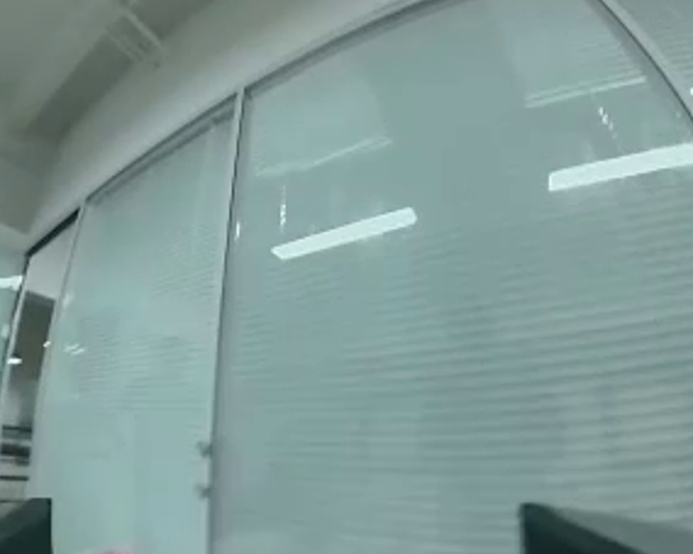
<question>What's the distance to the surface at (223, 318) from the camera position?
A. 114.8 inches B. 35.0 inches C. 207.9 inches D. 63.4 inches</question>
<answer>B</answer>
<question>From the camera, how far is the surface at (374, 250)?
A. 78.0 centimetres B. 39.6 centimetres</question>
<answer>A</answer>
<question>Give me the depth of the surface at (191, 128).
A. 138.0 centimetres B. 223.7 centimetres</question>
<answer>A</answer>
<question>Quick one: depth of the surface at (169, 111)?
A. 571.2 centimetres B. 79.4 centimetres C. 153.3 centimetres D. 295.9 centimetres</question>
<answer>C</answer>
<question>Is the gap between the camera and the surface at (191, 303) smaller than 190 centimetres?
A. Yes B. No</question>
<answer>A</answer>
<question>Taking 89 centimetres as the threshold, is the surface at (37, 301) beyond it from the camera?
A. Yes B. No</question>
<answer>A</answer>
